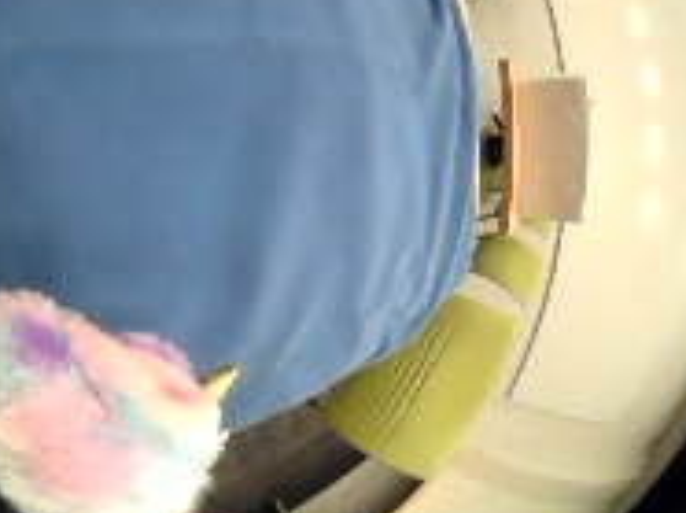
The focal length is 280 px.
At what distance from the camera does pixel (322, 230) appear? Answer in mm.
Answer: 184
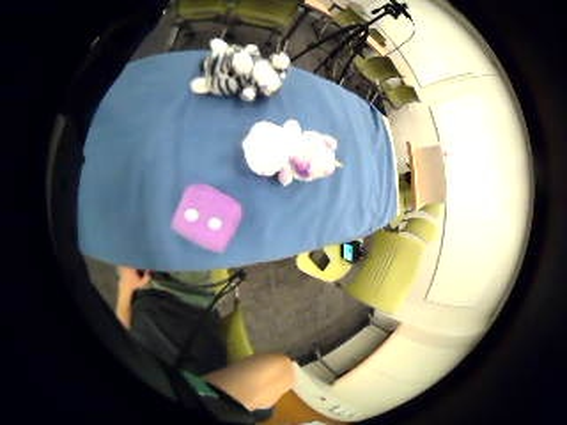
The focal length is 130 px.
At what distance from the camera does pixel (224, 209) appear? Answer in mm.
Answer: 174
